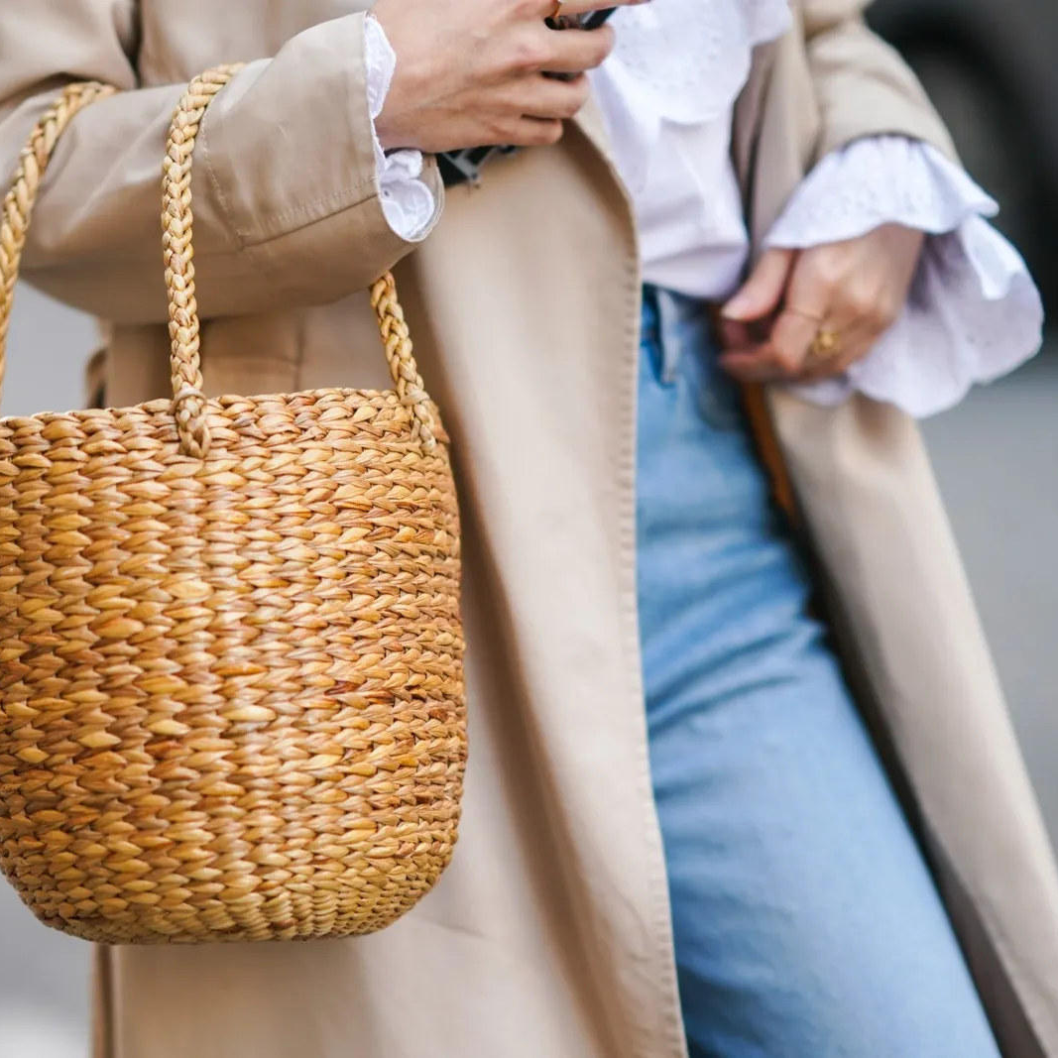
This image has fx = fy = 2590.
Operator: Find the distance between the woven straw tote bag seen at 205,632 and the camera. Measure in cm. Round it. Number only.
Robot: 121
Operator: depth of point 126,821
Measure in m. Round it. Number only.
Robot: 1.21
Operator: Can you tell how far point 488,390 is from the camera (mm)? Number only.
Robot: 1386
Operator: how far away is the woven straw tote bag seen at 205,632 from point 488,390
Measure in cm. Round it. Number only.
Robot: 26
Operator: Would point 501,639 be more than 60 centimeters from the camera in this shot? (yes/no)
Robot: Yes
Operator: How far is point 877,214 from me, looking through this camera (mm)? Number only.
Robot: 1508
